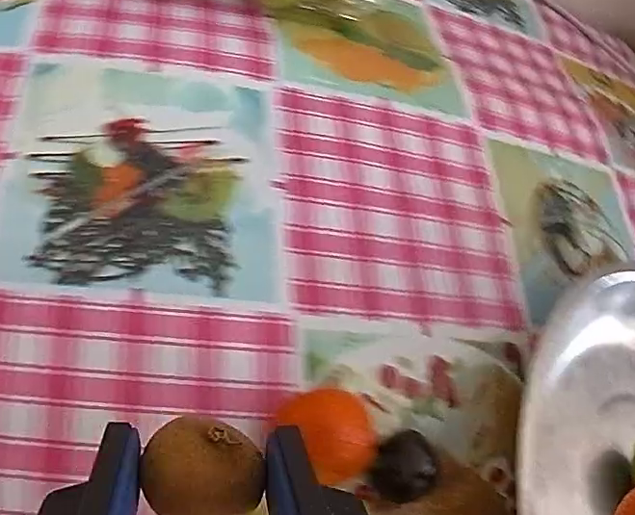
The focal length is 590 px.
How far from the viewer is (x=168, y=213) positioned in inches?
9.41

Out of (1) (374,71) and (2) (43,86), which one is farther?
(1) (374,71)

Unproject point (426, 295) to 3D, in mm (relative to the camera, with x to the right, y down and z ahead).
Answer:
(50, 17, 268)

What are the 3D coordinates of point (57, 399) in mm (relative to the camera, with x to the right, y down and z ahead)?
(-89, 50, 187)

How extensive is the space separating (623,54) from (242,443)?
21.51 inches

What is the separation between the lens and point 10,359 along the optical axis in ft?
0.61

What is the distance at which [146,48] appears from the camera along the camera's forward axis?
27.6cm

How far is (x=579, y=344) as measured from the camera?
284 millimetres

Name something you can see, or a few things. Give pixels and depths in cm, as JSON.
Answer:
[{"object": "dark plum", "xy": [407, 465], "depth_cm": 20.4}, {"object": "brown kiwi", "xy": [202, 473], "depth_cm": 10.8}, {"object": "plate", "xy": [628, 319], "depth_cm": 30.2}]

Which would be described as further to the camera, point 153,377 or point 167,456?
point 153,377

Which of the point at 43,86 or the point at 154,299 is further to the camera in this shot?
the point at 43,86

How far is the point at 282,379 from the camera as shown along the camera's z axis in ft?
0.73

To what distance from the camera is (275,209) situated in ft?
0.85

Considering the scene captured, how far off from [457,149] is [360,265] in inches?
4.20

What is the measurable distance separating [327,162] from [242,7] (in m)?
0.12

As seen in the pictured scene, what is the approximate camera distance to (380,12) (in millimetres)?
373

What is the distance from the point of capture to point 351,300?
25.1cm

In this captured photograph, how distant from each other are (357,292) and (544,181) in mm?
164
